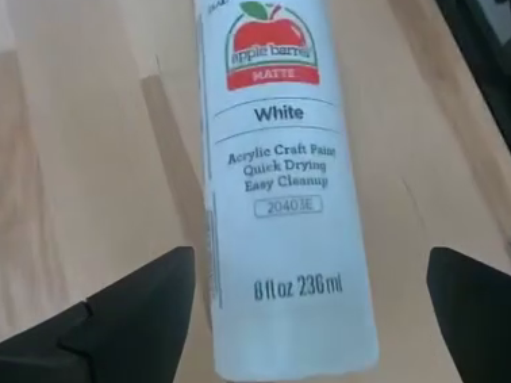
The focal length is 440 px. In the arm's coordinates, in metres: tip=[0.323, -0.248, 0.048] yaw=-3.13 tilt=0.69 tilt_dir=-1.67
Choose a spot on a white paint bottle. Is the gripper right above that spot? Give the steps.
White paint bottle: at (295, 333)
Where the gripper would land: (316, 265)
Gap right in the image ≈ -0.005 m
Gap up in the image ≈ -0.017 m
Image right, in the arm's axes = (cos(yaw), sin(yaw)) = (cos(-3.13), sin(-3.13)) = (-1.000, -0.012)
Image up, in the arm's axes = (-sin(yaw), cos(yaw)) = (0.012, -1.000)
Move = gap right × image right + gap up × image up = -0.005 × (-1.000, -0.012) + (-0.017) × (0.012, -1.000) = (0.005, 0.017) m
New position = tip + move = (0.323, -0.248) + (0.005, 0.017) = (0.328, -0.231) m
Distance to move = √(0.005² + 0.017²) = 0.018 m
Lined up (within 0.02 m)? 0.018 < 0.02, so yes
